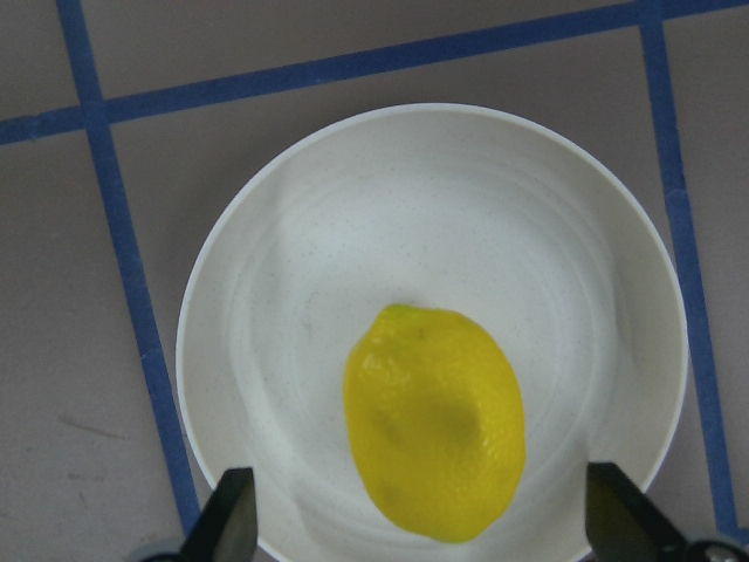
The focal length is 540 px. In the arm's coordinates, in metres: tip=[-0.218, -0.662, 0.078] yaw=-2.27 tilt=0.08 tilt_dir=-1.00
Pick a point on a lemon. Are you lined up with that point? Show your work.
Lemon: at (433, 403)
Going straight down, the gripper lands at: (414, 463)
Gap right in the picture ≈ 0.007 m
Gap up in the picture ≈ 0.019 m
Picture right, in the arm's axes = (cos(yaw), sin(yaw)) = (cos(-2.27), sin(-2.27)) = (-0.644, -0.765)
Picture up, in the arm's axes = (-sin(yaw), cos(yaw)) = (0.765, -0.644)
Move = gap right · picture right + gap up · picture up = 0.007 · (-0.644, -0.765) + 0.019 · (0.765, -0.644) = (0.010, -0.018) m
Goal = tip + move = (-0.218, -0.662) + (0.010, -0.018) = (-0.208, -0.680) m
Length of the move = √(0.010² + (-0.018)²) = 0.021 m
Lined up (within 0.02 m)? 0.021 ≥ 0.02, so no
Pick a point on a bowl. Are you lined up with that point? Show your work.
Bowl: at (464, 210)
Going straight down, the gripper lands at: (414, 463)
Gap right in the picture ≈ 0.027 m
Gap up in the picture ≈ 0.086 m
Picture right, in the arm's axes = (cos(yaw), sin(yaw)) = (cos(-2.27), sin(-2.27)) = (-0.644, -0.765)
Picture up, in the arm's axes = (-sin(yaw), cos(yaw)) = (0.765, -0.644)
Move = gap right · picture right + gap up · picture up = 0.027 · (-0.644, -0.765) + 0.086 · (0.765, -0.644) = (0.048, -0.076) m
Goal = tip + move = (-0.218, -0.662) + (0.048, -0.076) = (-0.170, -0.738) m
Length of the move = √(0.048² + (-0.076)²) = 0.090 m
Lined up (within 0.02 m)? 0.090 ≥ 0.02, so no
